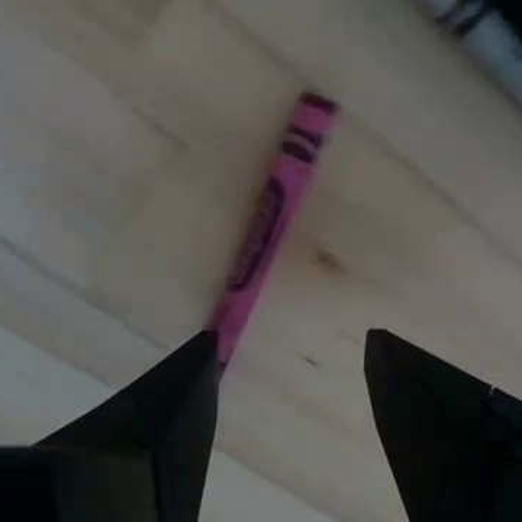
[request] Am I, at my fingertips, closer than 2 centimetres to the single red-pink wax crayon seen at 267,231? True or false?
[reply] False
